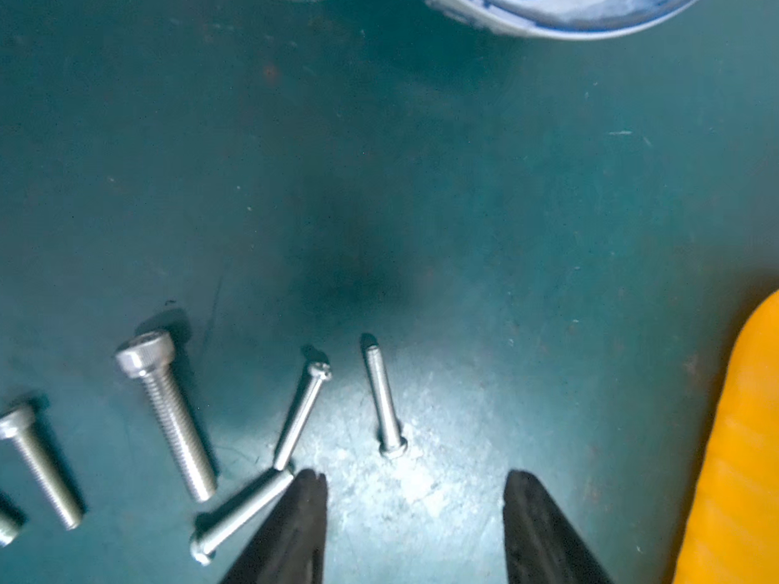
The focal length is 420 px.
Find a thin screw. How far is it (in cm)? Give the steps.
Pixel: (12, 428)
Opposite edges: (6, 413), (83, 511)
Span in the image = sqrt((83 - 6)^2 + (511 - 413)^2) = 125 px
Actual span ≈ 3.3 cm
Depth = focal length * actual span / span in the image = 420 * 3.3 / 125 = 11.1 cm
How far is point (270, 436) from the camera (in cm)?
12.9
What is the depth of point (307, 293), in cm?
12.7
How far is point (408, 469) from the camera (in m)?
0.141
